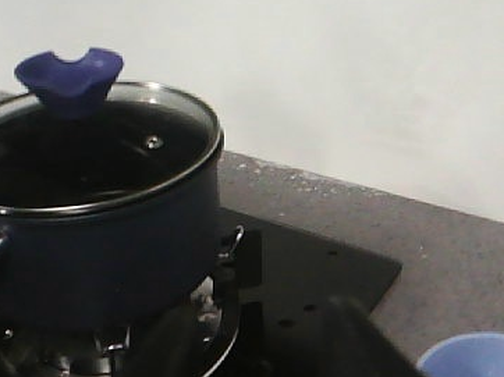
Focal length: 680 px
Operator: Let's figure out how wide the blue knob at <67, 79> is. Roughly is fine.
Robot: 5 centimeters
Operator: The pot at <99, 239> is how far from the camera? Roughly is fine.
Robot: 35 centimeters
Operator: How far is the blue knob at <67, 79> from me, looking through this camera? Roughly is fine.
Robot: 39 centimeters
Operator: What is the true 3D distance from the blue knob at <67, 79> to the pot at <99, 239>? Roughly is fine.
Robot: 10 centimeters
